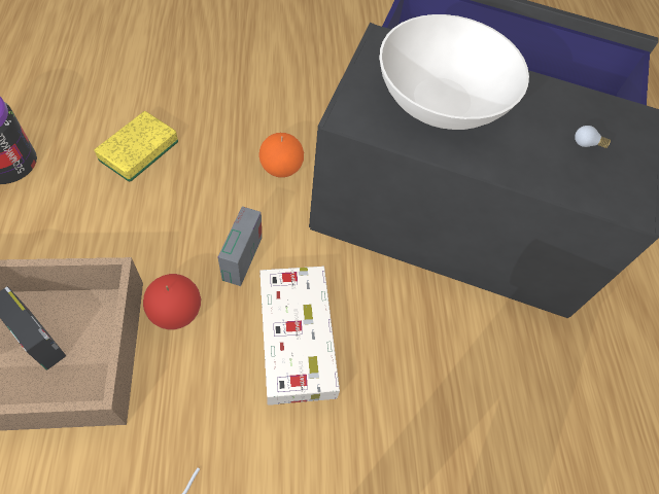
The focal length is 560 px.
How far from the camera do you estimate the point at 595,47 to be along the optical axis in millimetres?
860

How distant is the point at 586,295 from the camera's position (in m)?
0.765

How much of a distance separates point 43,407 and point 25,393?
0.322ft

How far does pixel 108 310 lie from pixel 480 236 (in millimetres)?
519

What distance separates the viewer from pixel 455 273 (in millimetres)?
830

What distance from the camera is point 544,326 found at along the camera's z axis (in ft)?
2.678

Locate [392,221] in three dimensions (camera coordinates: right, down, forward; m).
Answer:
(0.089, -0.035, 0.779)

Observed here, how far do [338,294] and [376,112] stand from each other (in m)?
0.271

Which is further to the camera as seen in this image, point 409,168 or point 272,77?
point 272,77

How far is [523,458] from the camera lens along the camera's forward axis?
2.352ft

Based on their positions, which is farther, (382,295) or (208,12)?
(208,12)

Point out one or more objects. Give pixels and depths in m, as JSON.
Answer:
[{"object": "sponge", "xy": [136, 146], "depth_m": 0.892}, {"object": "box", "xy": [240, 246], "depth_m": 0.763}]

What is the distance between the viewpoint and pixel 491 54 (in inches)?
28.14

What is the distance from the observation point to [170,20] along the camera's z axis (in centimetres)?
109.5

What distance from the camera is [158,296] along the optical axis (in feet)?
2.357

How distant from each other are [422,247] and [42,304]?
0.539 m

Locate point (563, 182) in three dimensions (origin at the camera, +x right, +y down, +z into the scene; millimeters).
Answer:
(279, -77, 662)

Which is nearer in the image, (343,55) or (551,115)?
(551,115)
